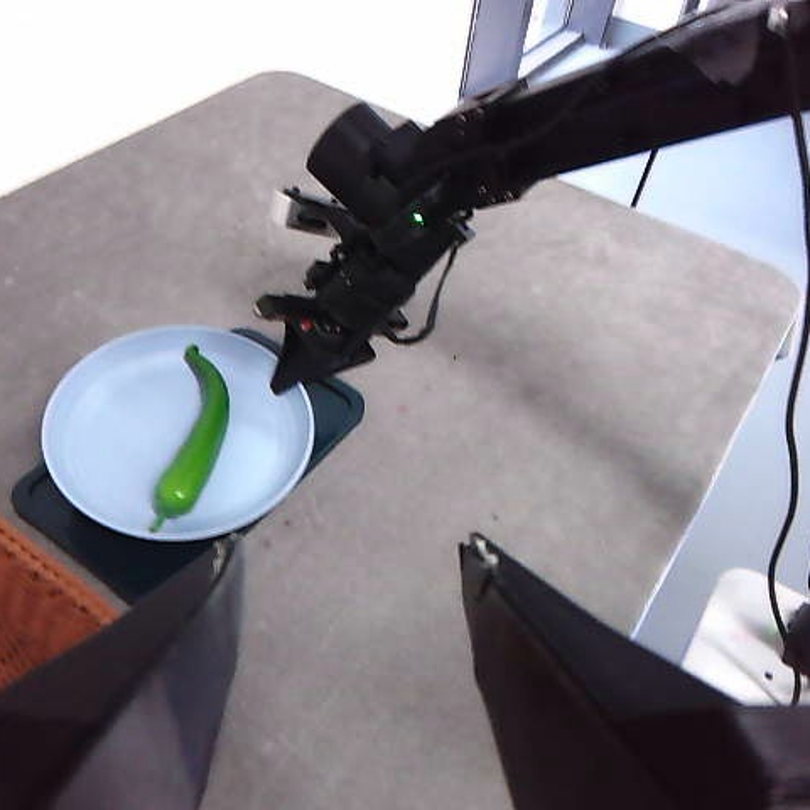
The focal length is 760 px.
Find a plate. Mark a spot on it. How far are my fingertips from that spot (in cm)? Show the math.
Where the fingertips would meet: at (361, 590), depth: about 12.3 cm
Plate: at (118, 414), depth: about 65.2 cm
Ahead = object depth - fingertip depth = 65.2 - 12.3 = 52.9 cm
Right of the fingertips: about -20.2 cm
Down from the fingertips: about -2.3 cm
Distance = sqrt(ahead^2 + right^2 + down^2) = sqrt(52.9^2 + (-20.2)^2 + (-2.3)^2) = 56.7 cm
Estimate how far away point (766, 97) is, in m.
0.368
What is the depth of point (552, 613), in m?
0.099
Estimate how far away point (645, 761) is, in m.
0.070
